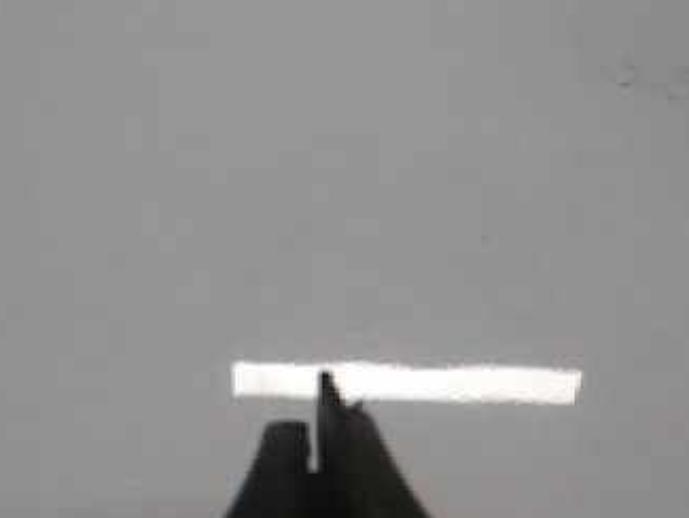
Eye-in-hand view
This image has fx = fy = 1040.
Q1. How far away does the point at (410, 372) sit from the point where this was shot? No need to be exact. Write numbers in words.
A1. thirteen inches

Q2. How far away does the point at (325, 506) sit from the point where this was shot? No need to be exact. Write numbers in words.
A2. four inches

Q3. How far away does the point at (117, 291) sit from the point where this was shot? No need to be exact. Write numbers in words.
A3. fourteen inches

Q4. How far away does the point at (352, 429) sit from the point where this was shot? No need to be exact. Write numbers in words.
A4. four inches

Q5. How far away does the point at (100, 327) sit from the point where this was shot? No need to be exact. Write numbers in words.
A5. thirteen inches

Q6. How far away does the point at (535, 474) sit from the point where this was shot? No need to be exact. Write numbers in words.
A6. thirteen inches

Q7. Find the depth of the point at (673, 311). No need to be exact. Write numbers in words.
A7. fourteen inches

